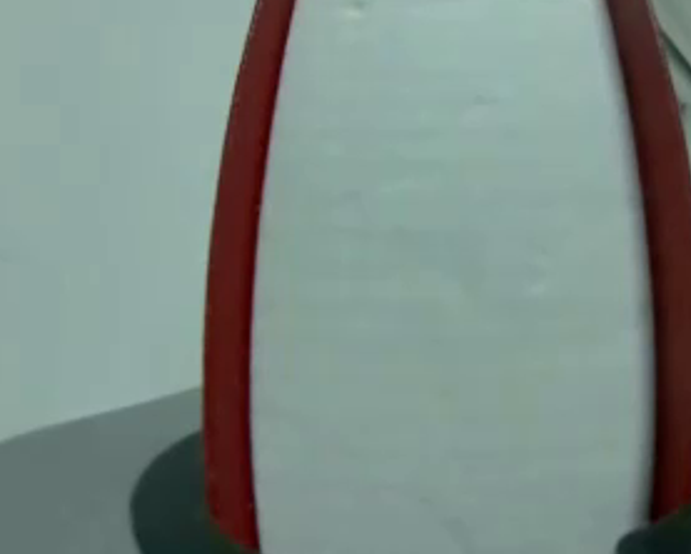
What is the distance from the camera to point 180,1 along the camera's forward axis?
26.38 inches

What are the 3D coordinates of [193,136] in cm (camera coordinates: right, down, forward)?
(-30.9, -26.0, 71.8)

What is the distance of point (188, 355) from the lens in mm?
740

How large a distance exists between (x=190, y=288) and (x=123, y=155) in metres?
0.27

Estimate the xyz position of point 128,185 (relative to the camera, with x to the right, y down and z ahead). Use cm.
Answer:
(-40.5, -14.7, 67.8)

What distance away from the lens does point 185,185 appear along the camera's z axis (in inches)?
28.39

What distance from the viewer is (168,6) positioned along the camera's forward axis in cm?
66.1

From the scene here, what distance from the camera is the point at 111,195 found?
2.188 feet

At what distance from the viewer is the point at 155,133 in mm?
689

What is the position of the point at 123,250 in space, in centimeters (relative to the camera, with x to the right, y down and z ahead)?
(-40.2, -3.2, 68.3)

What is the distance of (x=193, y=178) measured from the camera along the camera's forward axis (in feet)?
2.38

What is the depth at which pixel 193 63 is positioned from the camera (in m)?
0.70

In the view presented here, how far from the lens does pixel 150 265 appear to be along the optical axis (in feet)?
2.31
